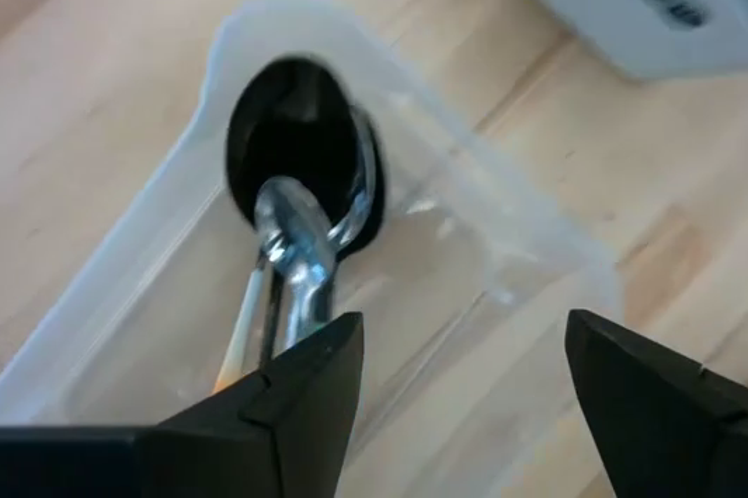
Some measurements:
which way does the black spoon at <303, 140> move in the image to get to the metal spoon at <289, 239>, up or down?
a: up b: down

b

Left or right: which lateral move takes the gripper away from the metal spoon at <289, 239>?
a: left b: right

b

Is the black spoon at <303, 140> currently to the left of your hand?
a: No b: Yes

b

